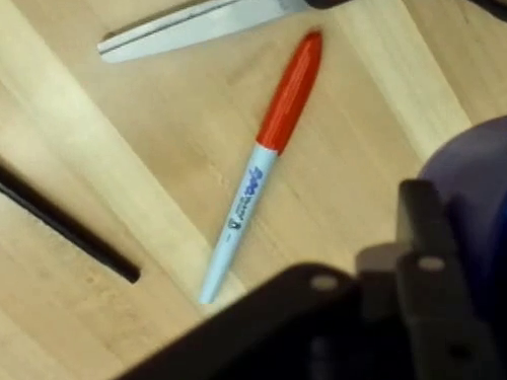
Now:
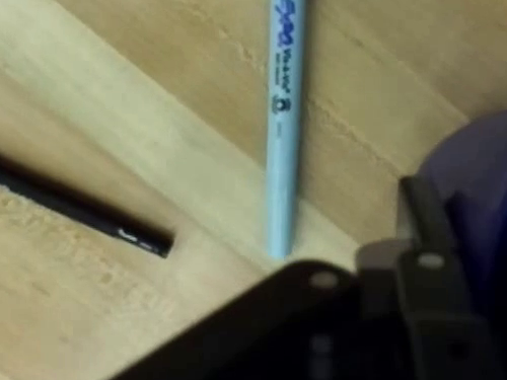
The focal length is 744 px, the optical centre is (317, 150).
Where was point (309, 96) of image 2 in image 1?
[255, 220]
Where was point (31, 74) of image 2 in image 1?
[77, 155]
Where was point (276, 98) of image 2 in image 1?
[232, 221]
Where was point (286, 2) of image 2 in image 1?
[258, 171]
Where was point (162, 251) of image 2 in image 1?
[132, 278]
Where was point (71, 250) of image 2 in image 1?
[72, 260]
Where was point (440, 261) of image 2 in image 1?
on the gripper
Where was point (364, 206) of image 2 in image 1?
hidden
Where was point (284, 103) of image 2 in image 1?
[236, 225]
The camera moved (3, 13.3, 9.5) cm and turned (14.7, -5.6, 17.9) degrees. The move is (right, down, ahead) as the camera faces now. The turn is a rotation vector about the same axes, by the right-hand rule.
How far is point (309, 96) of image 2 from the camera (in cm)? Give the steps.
Same point in image 1: (255, 220)
Lens distortion: small
Without the rotation = (255, 220) rotated by (-14.7, 5.6, -17.9) degrees = (382, 424)
Parallax in y = 424 − 96 = 328 px
Pixels from centre = 424 − 150 = 274 px
Depth = (focal length × move down − pixels from centre × move ahead) / parallax = (744 × 13.3 − 274 × 9.5) / 328 = (9895.2 − 2603) / 328 = 7292.2 / 328 = 22.2 cm
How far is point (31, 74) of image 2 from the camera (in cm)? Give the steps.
Same point in image 1: (77, 155)
Lens distortion: small
Without the rotation = (77, 155) rotated by (-14.7, 5.6, -17.9) degrees = (188, 410)
Parallax in y = 410 − 74 = 336 px
Pixels from centre = 410 − 150 = 260 px
Depth = (focal length × move down − pixels from centre × move ahead) / parallax = (744 × 13.3 − 260 × 9.5) / 336 = (9895.2 − 2470) / 336 = 7425.2 / 336 = 22.1 cm
